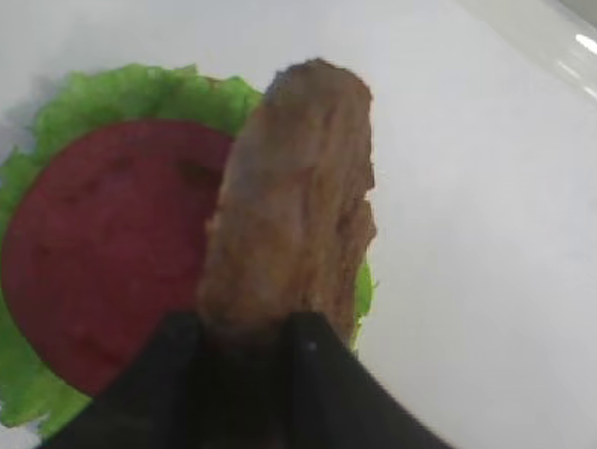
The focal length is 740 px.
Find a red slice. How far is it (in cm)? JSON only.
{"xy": [109, 257], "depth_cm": 21.1}
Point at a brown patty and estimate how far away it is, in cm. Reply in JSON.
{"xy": [290, 241], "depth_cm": 11.5}
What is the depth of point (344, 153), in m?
0.131
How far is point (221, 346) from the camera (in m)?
0.115
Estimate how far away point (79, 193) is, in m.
0.208
